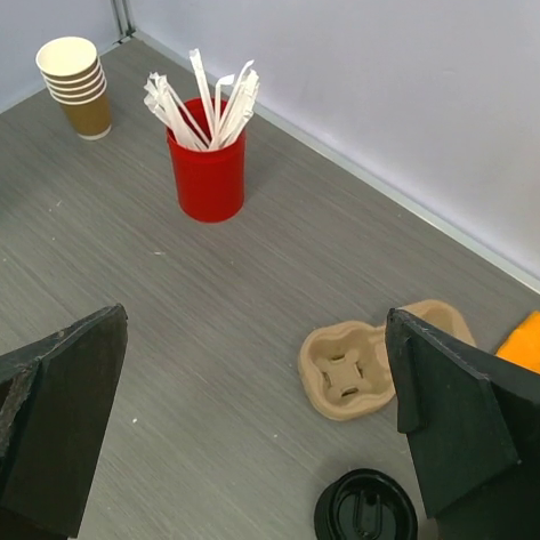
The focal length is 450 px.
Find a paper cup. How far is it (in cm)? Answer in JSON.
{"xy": [66, 59], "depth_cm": 67.2}
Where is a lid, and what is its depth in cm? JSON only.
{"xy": [365, 506], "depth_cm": 45.4}
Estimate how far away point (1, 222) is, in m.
0.682
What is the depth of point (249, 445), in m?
0.538
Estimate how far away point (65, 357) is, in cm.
10.4
